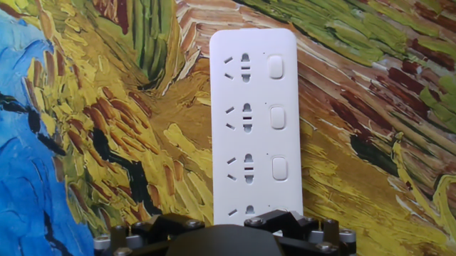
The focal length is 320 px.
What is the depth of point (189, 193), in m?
0.289
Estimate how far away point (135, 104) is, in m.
0.292
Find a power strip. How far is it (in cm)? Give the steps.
Position in the image: (254, 57)
Edges: (212, 127), (299, 124)
Size in pixels = √((299 - 212)² + (127 - 124)²) = 87 px
Actual size ≈ 7.1 cm
Distance = focal length · actual size / size in pixels = 320 · 7.1 / 87 = 26.1 cm
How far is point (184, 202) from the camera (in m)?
0.289
